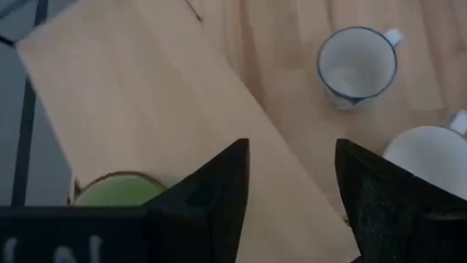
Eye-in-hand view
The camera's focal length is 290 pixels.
### Should the TCP slide left or right to align with the mug at <355, 57>?
right

### how far sideways is the handle at <462, 122> from the tool tip
In metres, please.
0.239 right

### What is the projected distance from the fingertips to the mug at <355, 57> along the approach direction, in metres? Leave out the unit.
0.228

### how far forward must the claw go to be level with the handle at <462, 122>
In metres, please. Leave out the unit.
0.252

